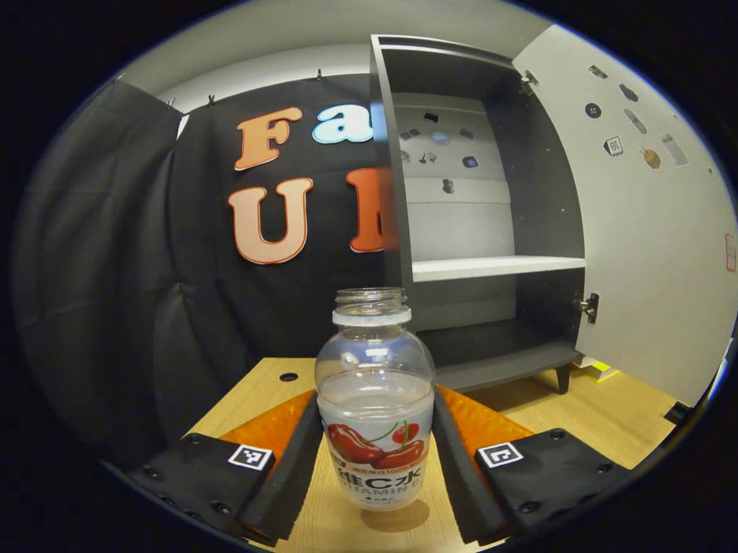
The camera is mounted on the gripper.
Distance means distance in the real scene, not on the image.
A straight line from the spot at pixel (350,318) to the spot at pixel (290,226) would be 760 millimeters long.
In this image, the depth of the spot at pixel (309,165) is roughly 786 millimeters.
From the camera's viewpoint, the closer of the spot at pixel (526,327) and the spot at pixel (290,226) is the spot at pixel (526,327).
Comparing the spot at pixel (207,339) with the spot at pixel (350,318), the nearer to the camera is the spot at pixel (350,318).
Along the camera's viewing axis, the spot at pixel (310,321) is 826 millimeters out.
